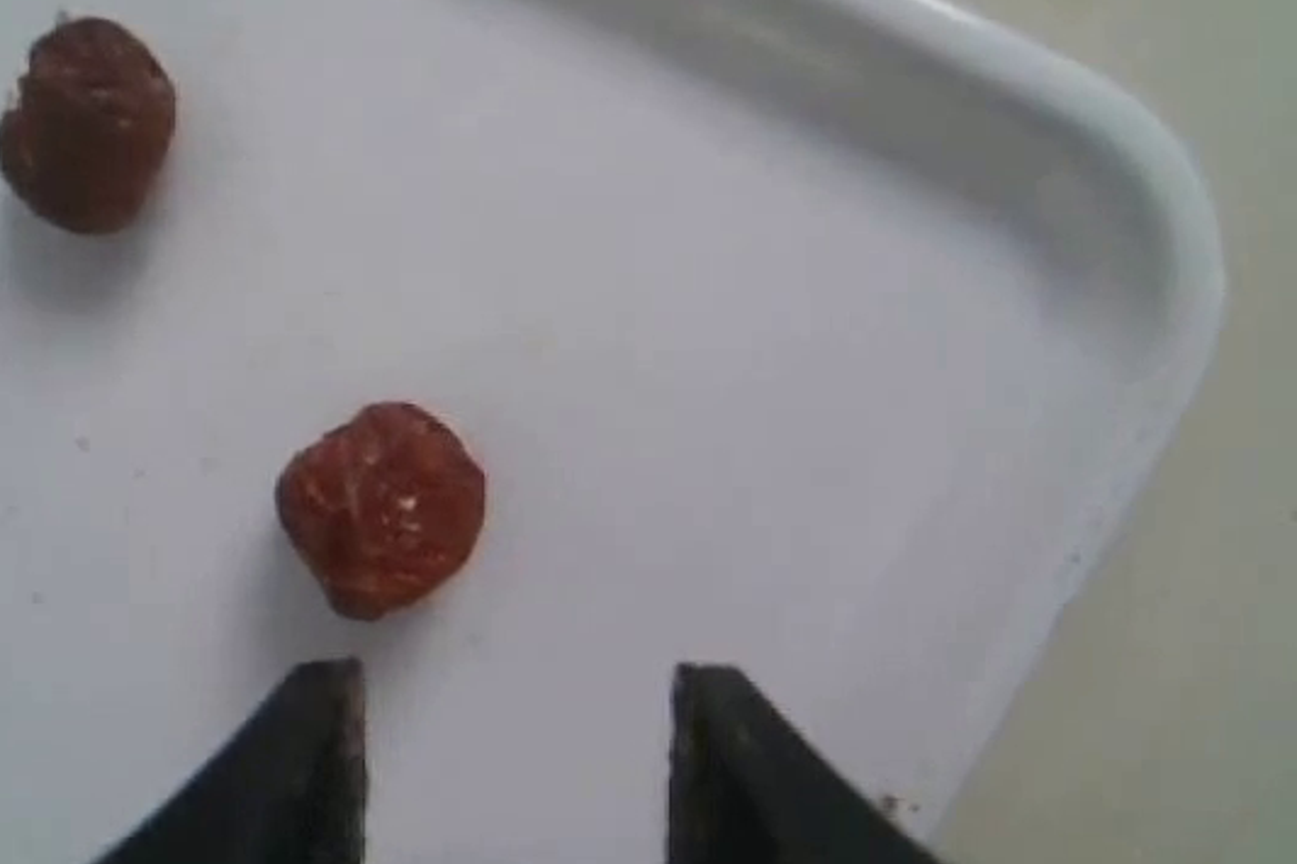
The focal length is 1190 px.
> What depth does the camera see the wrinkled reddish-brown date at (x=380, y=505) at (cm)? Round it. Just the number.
15
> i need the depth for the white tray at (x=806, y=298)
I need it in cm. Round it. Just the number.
16
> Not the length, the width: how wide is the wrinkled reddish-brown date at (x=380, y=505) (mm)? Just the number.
24
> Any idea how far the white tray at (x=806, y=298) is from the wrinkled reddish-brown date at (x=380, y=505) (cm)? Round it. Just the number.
6
